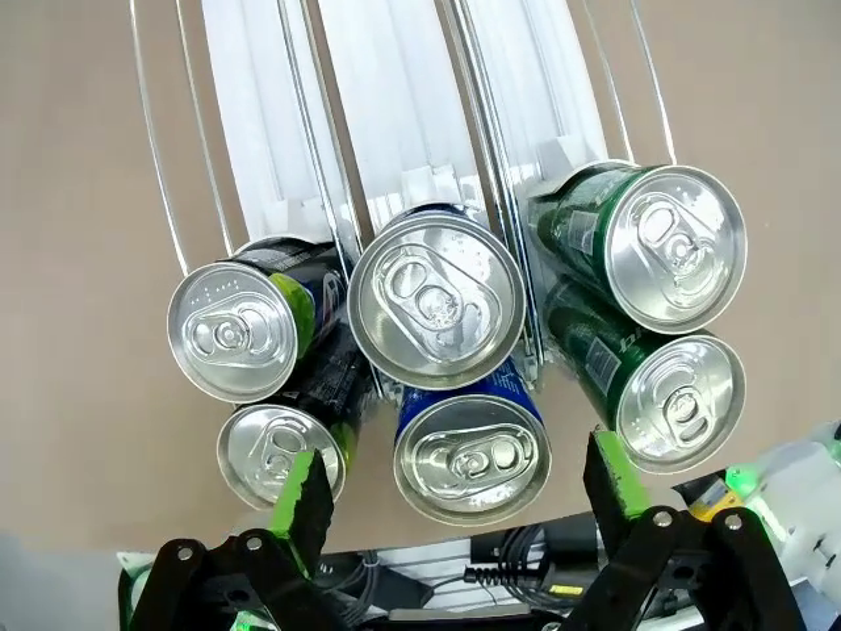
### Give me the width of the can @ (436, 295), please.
Approx. 5.0 cm

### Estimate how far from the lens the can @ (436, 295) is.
Approx. 13.3 cm

